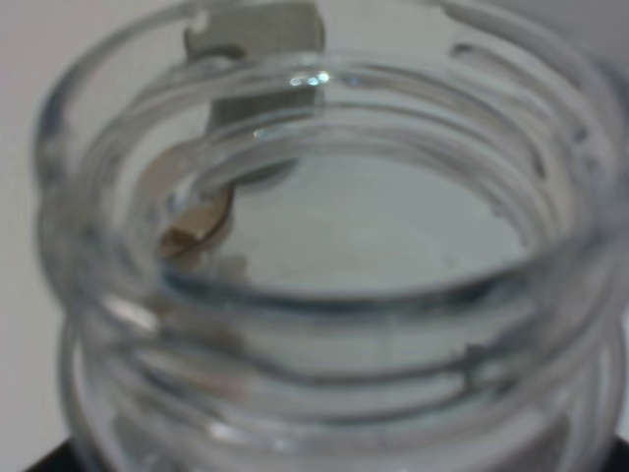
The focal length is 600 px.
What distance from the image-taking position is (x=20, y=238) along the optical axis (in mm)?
328

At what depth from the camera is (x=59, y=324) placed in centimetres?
29.6

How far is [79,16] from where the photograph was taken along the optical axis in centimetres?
43.5

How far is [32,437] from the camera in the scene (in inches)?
10.41

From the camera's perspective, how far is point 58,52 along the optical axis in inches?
16.18

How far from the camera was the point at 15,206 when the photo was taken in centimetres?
33.6

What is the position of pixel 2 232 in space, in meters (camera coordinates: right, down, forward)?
(-0.169, -0.003, 0.326)

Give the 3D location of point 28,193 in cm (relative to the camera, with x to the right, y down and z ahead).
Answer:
(-16.4, -2.5, 34.2)

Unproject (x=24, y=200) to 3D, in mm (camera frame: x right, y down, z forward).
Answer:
(-165, -21, 340)

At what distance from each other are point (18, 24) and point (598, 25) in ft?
1.338

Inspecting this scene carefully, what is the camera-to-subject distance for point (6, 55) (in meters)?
0.406

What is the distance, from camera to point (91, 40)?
0.420m

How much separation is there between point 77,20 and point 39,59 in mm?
47

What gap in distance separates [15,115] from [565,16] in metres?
0.384

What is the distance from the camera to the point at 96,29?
43.7 centimetres
